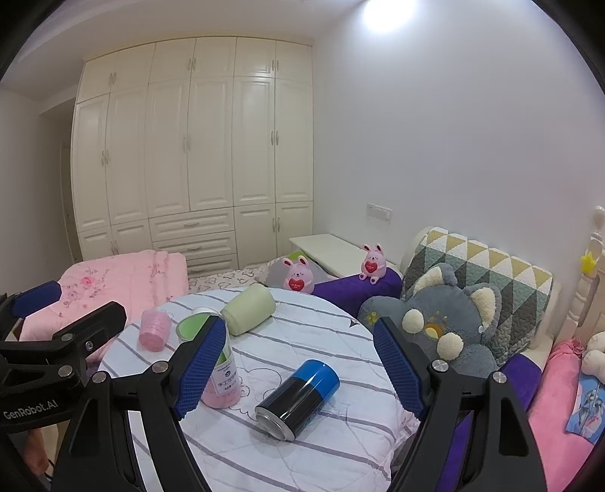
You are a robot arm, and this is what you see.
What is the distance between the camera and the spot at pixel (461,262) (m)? 0.766 meters
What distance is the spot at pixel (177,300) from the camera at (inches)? 21.8 inches
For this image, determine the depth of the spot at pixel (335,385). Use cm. 28.6 centimeters
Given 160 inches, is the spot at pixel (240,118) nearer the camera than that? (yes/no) yes
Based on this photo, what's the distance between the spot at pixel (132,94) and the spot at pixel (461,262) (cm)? 261.0 centimeters
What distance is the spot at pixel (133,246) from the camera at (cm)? 171.9 centimeters
